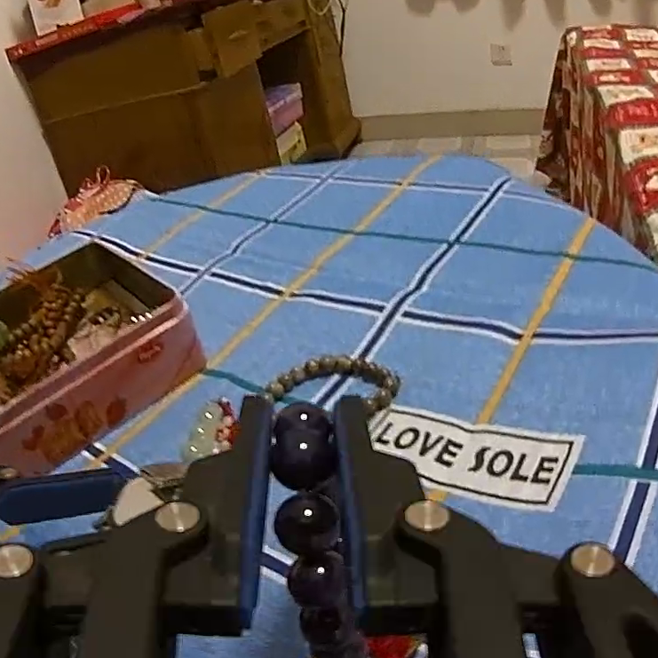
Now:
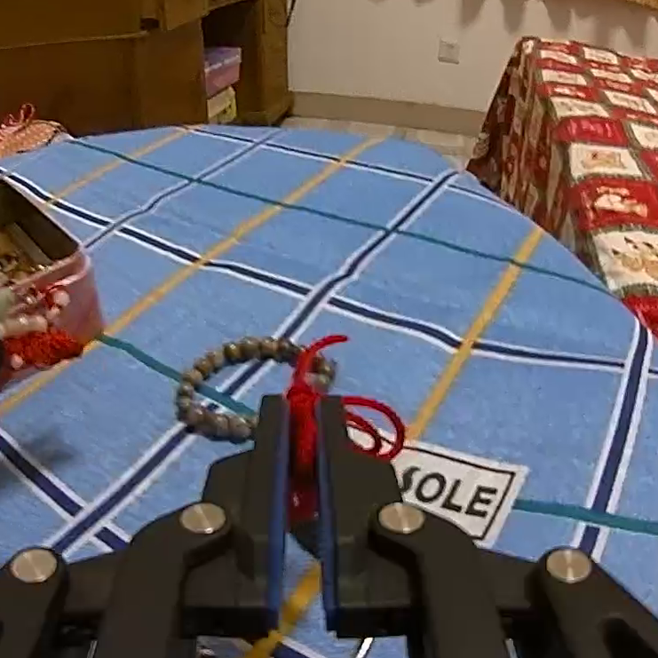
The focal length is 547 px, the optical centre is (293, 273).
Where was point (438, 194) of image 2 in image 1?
[494, 202]
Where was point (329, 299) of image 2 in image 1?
[403, 312]
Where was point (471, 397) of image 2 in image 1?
[534, 380]
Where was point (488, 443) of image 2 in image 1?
[549, 418]
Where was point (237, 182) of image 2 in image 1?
[311, 217]
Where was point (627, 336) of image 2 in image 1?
out of view
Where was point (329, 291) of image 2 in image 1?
[401, 305]
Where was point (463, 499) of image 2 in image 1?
[528, 470]
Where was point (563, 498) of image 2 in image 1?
[616, 460]
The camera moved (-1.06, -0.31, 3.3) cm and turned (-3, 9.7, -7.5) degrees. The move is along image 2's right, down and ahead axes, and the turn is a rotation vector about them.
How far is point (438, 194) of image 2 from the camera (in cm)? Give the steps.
In image 1: (494, 202)
Lens distortion: too large to triangulate
Depth ≈ 36.3 cm
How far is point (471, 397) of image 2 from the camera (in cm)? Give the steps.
In image 1: (534, 380)
Lens distortion: too large to triangulate
Depth ≈ 21.2 cm
